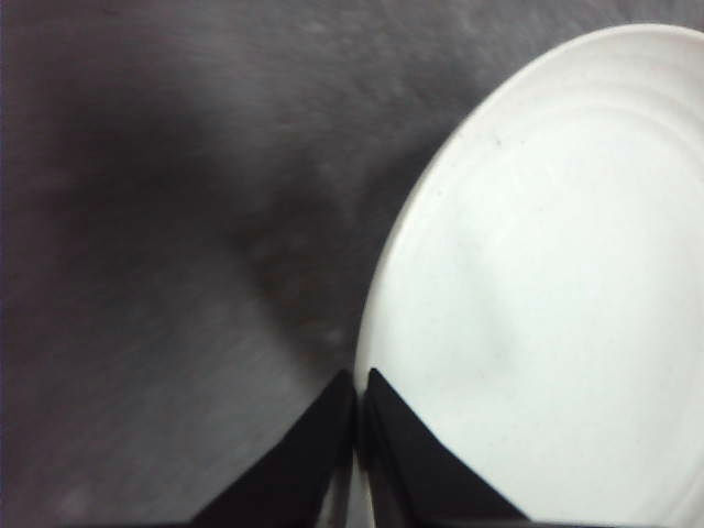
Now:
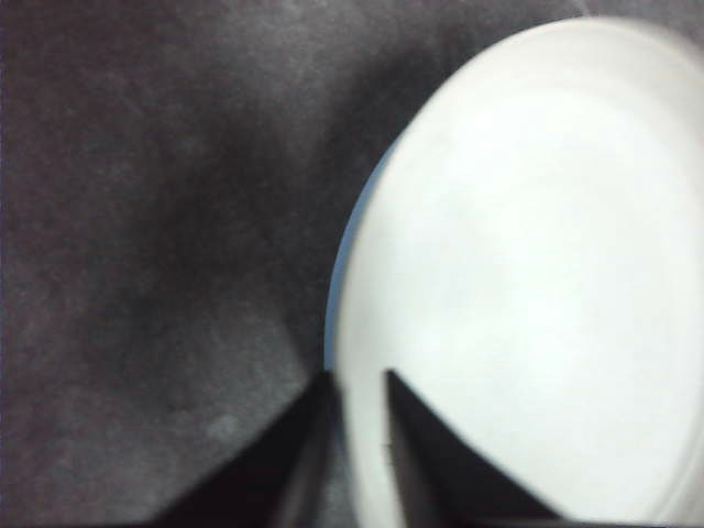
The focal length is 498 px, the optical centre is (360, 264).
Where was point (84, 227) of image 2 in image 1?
[268, 209]
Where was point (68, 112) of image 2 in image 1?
[263, 146]
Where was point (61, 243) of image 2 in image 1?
[255, 217]
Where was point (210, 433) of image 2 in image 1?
[331, 339]
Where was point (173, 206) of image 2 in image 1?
[315, 202]
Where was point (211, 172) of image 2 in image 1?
[337, 185]
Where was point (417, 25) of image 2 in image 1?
[455, 113]
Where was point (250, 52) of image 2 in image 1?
[360, 121]
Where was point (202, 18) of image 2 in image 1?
[336, 101]
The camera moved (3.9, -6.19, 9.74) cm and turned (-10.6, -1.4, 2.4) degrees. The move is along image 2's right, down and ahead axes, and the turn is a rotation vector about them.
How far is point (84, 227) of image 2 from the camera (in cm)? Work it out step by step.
Same point in image 1: (268, 209)
Lens distortion: small
Without the rotation = (268, 209) rotated by (10.6, 1.4, -2.4) degrees = (273, 117)
Disparity in x = 273 − 84 = 189 px
Pixels from centre = 273 − 360 = -87 px
Depth = (focal length × move right − pixels from centre × move ahead) ÷ disparity = (498 × 3.9 − (-87) × 9.74) ÷ 189 = (1942.2 − (-847.38)) ÷ 189 = 2789.58 ÷ 189 = 14.8 cm
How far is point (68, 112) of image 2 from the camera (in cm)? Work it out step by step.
Same point in image 1: (263, 146)
Lens distortion: small
Without the rotation = (263, 146) rotated by (10.6, 1.4, -2.4) degrees = (263, 48)
Disparity in x = 263 − 68 = 195 px
Pixels from centre = 263 − 360 = -97 px
Depth = (focal length × move right − pixels from centre × move ahead) ÷ disparity = (498 × 3.9 − (-97) × 9.74) ÷ 195 = (1942.2 − (-944.78)) ÷ 195 = 2886.98 ÷ 195 = 14.8 cm
